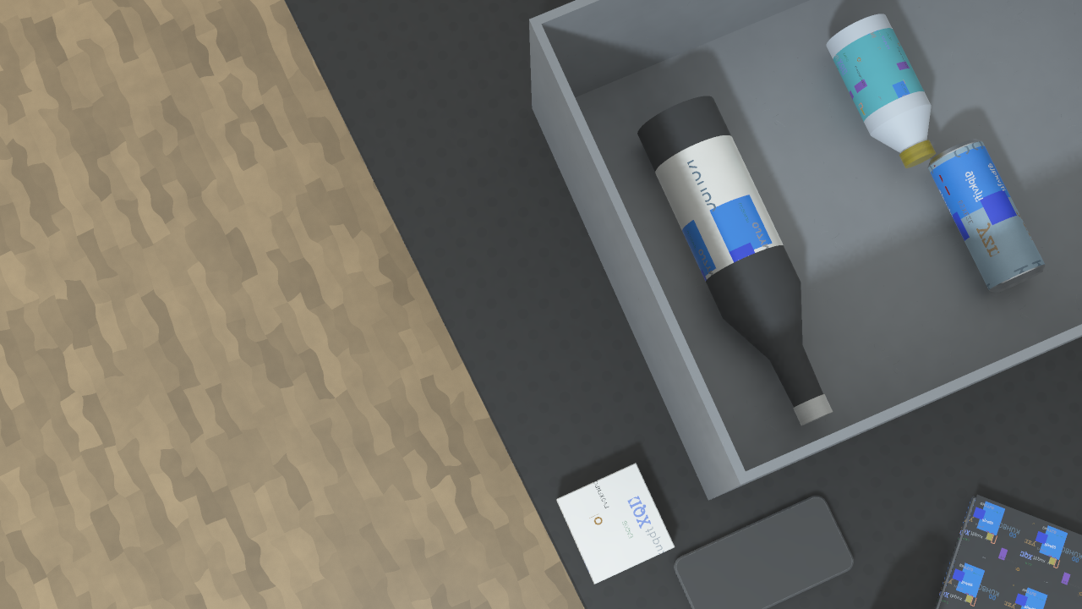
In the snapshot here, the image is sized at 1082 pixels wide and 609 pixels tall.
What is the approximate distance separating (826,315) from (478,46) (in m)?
0.413

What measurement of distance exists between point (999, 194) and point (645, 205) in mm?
317

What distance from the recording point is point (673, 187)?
4.215 feet

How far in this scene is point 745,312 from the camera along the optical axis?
1.256 metres

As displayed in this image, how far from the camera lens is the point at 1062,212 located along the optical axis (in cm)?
133.7

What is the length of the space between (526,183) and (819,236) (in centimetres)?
27.6

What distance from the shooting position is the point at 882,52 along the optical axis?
1304 mm

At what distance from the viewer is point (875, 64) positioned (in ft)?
4.276

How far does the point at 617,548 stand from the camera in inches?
49.41

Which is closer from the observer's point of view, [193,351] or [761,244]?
[761,244]

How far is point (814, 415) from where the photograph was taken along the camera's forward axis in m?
1.251

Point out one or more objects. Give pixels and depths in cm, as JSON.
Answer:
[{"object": "box", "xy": [614, 523], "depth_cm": 125.9}]

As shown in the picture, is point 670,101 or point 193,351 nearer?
point 670,101

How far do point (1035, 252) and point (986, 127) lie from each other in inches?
5.54

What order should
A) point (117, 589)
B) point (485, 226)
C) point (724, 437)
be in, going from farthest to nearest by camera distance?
point (117, 589) > point (485, 226) > point (724, 437)

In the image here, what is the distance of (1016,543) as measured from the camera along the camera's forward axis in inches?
49.95

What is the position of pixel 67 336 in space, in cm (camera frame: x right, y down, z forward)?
(-67.2, 4.5, 204.7)

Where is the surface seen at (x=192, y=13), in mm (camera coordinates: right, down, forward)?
(-517, -431, 2137)
